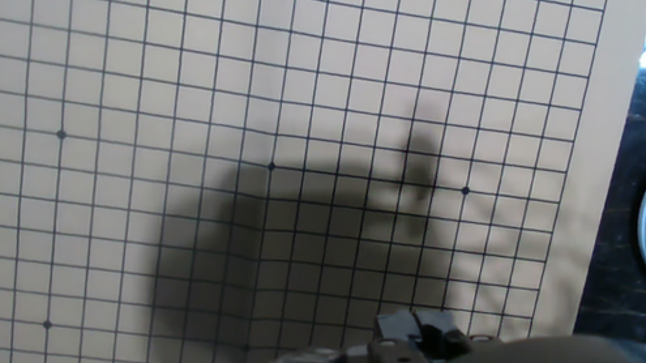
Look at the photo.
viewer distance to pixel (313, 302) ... 43.1 centimetres
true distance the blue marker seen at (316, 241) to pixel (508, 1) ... no blue marker in view
